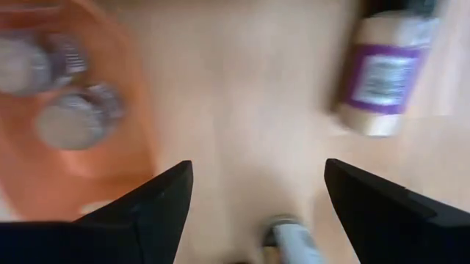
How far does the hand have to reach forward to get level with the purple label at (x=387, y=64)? Around 8.5 centimetres
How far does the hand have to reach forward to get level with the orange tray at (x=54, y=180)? Around 7.8 centimetres
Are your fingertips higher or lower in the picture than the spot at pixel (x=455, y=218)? Higher
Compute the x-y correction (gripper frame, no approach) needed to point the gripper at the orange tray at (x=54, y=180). Left 16.2 centimetres; down 5.4 centimetres
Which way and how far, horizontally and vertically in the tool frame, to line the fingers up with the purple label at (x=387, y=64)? Right 10.2 centimetres; up 4.1 centimetres
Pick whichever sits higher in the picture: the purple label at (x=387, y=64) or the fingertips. The purple label at (x=387, y=64)
